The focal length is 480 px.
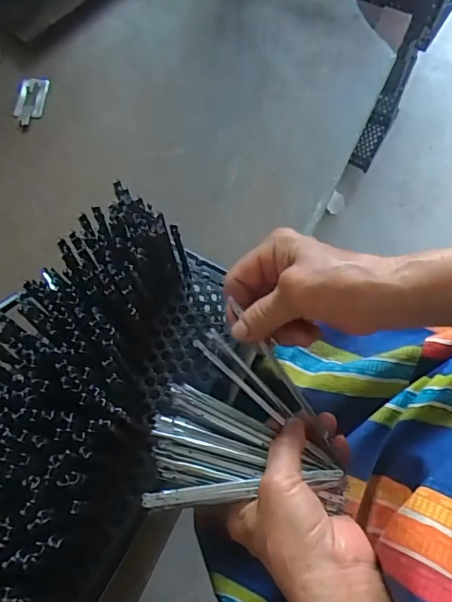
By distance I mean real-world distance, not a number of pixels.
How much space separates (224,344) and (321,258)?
0.113 m

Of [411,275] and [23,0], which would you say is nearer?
[411,275]

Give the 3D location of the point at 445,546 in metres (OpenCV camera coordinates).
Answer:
(0.111, 0.125, 0.245)

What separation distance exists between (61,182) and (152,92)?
0.495 ft

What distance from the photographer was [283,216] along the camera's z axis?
0.502m

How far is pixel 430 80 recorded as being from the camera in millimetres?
1259

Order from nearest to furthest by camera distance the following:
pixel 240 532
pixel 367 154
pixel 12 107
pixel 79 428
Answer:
pixel 79 428 < pixel 240 532 < pixel 12 107 < pixel 367 154

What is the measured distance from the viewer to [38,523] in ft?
0.855

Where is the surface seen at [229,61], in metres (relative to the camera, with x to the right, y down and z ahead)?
(0.004, -0.290, 0.584)

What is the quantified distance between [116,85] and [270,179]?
0.701ft

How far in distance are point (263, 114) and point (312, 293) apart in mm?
329

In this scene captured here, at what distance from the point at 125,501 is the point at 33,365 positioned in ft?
0.393

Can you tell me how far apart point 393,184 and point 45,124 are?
2.856 ft

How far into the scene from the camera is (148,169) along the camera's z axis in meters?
0.519

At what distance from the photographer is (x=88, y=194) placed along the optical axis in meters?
0.514

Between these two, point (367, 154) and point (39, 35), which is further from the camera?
point (367, 154)

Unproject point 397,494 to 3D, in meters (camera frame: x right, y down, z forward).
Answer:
(0.110, 0.124, 0.309)

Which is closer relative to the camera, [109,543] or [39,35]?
[109,543]

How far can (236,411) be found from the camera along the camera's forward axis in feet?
1.166

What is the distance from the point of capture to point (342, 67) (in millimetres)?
584

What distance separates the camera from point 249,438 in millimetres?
342

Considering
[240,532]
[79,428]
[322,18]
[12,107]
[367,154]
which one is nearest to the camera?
[79,428]

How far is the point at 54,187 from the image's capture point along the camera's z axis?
52.2 cm
